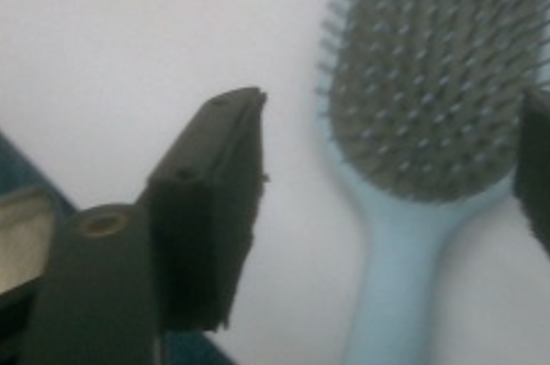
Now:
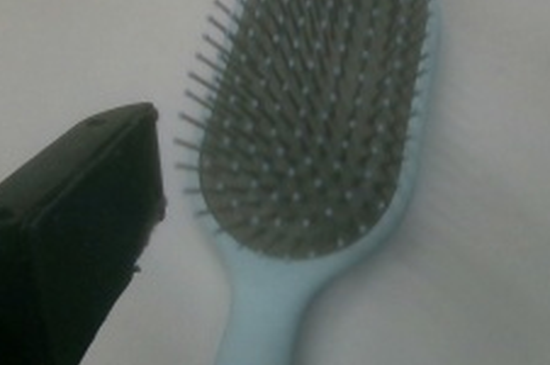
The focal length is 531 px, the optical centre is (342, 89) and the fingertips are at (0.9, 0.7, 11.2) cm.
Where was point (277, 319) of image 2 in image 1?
[417, 260]
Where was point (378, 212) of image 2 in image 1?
[509, 163]
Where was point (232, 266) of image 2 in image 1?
[372, 210]
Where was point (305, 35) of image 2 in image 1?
out of view
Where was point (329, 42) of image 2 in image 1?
out of view
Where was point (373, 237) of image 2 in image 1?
[503, 184]
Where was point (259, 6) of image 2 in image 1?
out of view
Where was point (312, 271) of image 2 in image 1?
[451, 215]
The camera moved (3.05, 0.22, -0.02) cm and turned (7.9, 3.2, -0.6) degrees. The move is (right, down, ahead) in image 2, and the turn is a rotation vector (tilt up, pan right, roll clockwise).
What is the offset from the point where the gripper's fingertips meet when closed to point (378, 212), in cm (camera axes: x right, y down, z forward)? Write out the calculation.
Same point in image 1: (509, 163)
Lens distortion: small
With the camera's turn undone = (509, 163) rotated by (-7.9, -3.2, 0.6) degrees = (480, 239)
Shift in x = 480 - 378 = 102 px
Pixels from centre = 480 - 342 = 138 px
Depth = (focal length * move right - pixels from centre * move ahead) / shift = (531 * 3.05 - 138 * (-0.02)) / 102 = (1619.55 - (-2.76)) / 102 = 1622.31 / 102 = 15.9 cm
Right of the camera = (x - centre x) * depth / focal length = (378 - 342) * 15.9 / 531 = 1.1 cm
Down from the camera = (y - centre y) * depth / focal length = (212 - 89) * 15.9 / 531 = 3.7 cm
Offset = (right, down, depth) - fingertips = (1.1, 3.7, 15.9) - (0.9, 0.7, 11.2) = (0.2, 3.0, 4.7) cm
Between the fingers? no
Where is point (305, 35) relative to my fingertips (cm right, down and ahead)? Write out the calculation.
Same point in image 1: out of view, so can't triangulate
Depth by eye ≈ 18.2 cm
Right of the camera = (x - centre x) * depth / focal length = (305 - 342) * 18.2 / 531 = -1.3 cm
Down from the camera = (y - centre y) * depth / focal length = (35 - 89) * 18.2 / 531 = -1.9 cm
Offset = (right, down, depth) - fingertips = (-1.3, -1.9, 18.2) - (0.9, 0.7, 11.2) = (-2.2, -2.6, 7.0) cm
Between the fingers? no
